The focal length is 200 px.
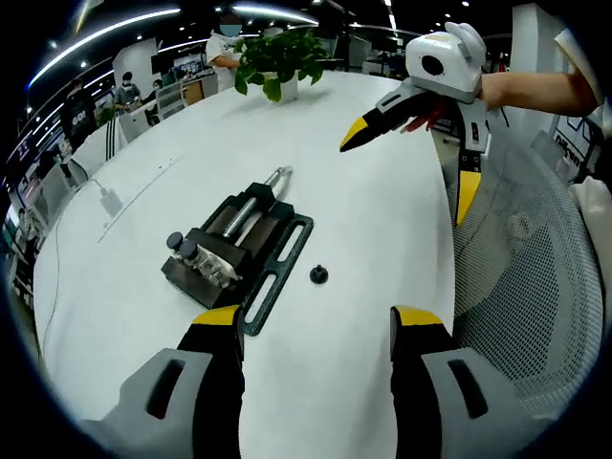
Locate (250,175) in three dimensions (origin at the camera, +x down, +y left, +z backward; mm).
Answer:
(-82, 109, -329)

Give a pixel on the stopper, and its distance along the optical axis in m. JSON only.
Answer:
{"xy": [317, 275], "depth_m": 0.196}

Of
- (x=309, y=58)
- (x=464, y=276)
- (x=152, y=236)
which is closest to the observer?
(x=464, y=276)

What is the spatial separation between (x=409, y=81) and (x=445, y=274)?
23.3 cm

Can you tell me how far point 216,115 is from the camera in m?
0.626

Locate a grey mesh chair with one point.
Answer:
[521, 277]

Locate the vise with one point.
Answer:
(240, 244)

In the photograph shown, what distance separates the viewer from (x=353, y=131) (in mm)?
212

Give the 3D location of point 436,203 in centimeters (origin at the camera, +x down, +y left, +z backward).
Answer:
(-3.2, -19.5, -27.6)

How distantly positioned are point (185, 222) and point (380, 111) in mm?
304

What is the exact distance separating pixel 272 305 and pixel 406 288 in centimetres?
14.0

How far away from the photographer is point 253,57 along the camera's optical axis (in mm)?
486

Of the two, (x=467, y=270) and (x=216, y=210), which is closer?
(x=467, y=270)

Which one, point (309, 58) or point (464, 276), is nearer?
point (464, 276)

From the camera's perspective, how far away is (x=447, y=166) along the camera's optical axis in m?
0.339

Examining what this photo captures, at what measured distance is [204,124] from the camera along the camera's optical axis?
56.3 cm

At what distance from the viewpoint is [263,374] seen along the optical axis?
0.138 m

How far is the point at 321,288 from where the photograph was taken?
0.644 feet

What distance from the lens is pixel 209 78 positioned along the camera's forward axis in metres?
3.427

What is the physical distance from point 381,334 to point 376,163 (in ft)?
0.947
